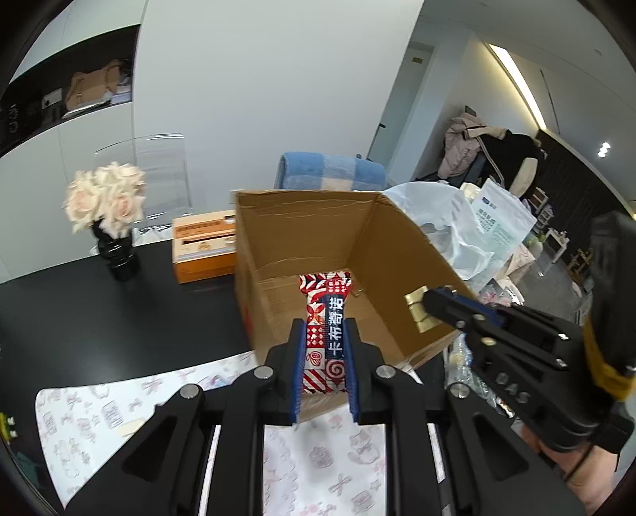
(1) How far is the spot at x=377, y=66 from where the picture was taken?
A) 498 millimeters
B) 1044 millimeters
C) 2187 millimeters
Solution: B
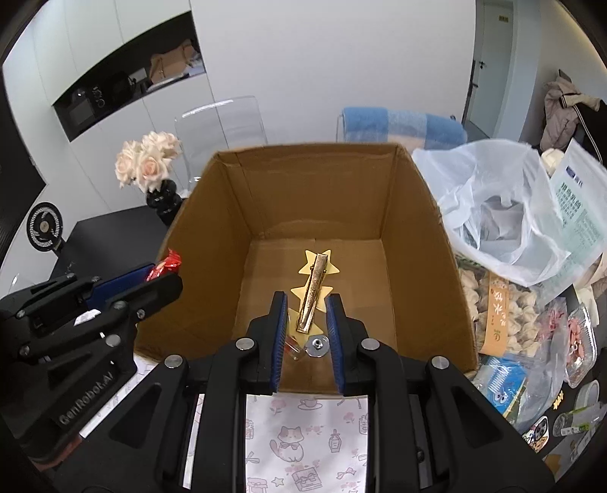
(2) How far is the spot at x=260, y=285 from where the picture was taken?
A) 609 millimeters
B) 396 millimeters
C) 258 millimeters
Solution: B
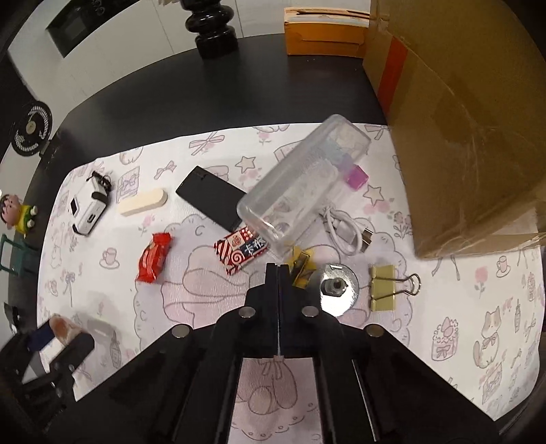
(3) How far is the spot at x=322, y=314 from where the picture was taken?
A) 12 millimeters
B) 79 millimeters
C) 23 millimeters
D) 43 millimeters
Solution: B
